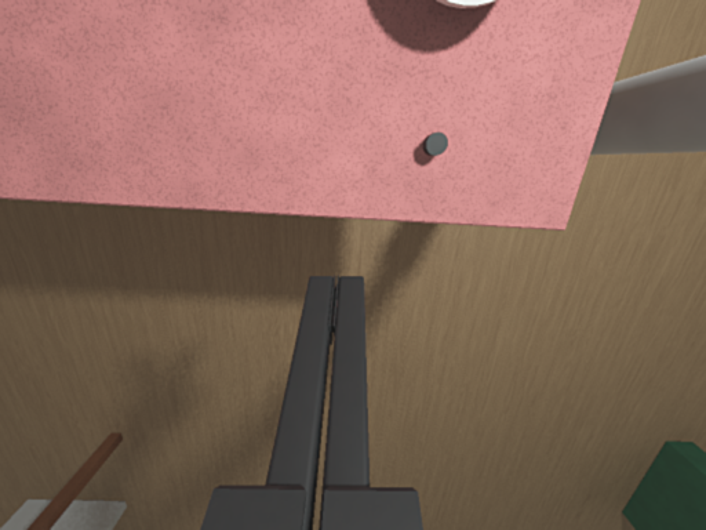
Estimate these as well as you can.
the cap at [435, 144] observed depth (millimetres): 241
direct distance pixel [603, 278]–the cap at [435, 144] (millimetres): 1188
nearer to lens (pixel [669, 14] / pixel [335, 101]): pixel [335, 101]
pixel [603, 278] distance from viewpoint (millimetres): 1041
pixel [120, 57] distance to camera (millimetres): 227
pixel [472, 352] → pixel [669, 14] length (millimetres): 1180
